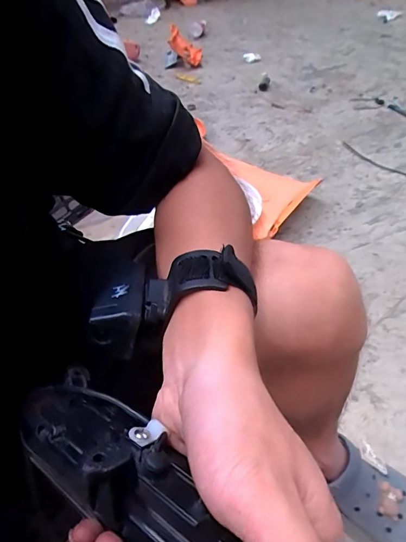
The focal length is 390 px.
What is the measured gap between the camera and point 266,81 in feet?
4.700

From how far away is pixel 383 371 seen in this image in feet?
2.389

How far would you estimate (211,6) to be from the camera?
2070 mm

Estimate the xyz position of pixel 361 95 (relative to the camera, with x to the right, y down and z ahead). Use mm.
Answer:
(567, -627, 1376)

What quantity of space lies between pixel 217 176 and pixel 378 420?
55.6 centimetres

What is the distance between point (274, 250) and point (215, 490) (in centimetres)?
20.5

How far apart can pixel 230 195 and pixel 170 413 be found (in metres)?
0.177

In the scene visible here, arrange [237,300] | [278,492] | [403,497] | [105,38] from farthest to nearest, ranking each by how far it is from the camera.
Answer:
[403,497] > [105,38] > [237,300] > [278,492]

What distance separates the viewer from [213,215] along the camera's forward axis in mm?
284

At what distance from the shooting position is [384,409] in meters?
0.673

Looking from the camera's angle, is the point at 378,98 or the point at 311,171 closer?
the point at 311,171

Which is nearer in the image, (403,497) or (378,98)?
(403,497)

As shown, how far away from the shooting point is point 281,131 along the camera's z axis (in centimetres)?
129.3

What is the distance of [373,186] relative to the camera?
1081 millimetres

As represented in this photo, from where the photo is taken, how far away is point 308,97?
140.6 cm

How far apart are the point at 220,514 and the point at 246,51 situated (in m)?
1.852

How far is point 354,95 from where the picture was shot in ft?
4.503

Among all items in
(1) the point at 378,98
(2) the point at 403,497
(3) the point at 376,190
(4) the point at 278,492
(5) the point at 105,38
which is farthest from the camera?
(1) the point at 378,98

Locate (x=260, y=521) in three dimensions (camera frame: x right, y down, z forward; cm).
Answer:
(1.8, 8.0, 12.3)

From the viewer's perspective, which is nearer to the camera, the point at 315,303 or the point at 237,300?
the point at 237,300

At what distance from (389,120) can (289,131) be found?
32.9 cm

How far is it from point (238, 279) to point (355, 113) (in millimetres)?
1306

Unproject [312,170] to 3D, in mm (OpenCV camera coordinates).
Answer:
(327, -300, 1146)
